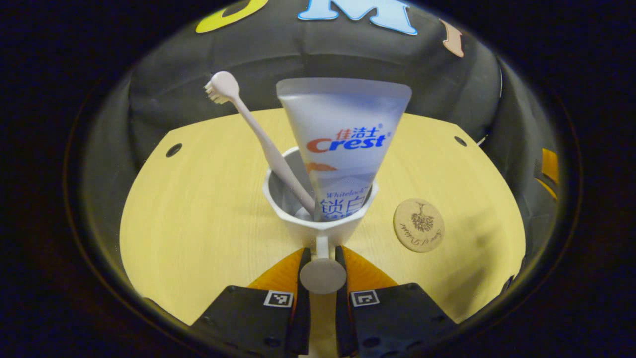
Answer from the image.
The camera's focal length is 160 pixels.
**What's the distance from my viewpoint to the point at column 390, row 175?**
Approx. 0.265 meters.

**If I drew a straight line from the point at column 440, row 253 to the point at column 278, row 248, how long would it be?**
Approx. 0.240 meters.

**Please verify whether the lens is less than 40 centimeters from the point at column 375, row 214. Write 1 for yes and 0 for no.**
1

